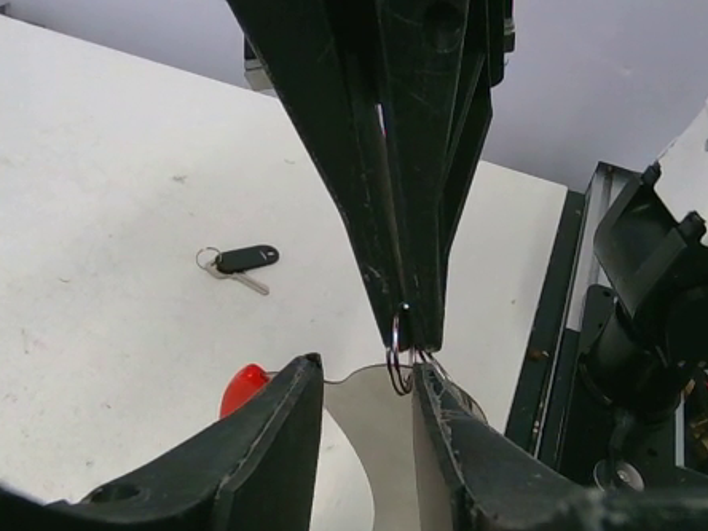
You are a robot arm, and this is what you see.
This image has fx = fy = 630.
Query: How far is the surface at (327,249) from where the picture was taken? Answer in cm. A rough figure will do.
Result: Its depth is about 50 cm.
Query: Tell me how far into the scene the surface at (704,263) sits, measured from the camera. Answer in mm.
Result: I'd say 299 mm.
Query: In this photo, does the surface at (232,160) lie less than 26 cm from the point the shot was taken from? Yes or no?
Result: No
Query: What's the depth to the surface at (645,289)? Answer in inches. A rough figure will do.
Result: Looks like 12 in.
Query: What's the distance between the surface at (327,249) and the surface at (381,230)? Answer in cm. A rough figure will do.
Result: The distance is about 35 cm.
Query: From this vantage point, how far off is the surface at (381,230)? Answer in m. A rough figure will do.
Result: Estimated at 0.15 m.
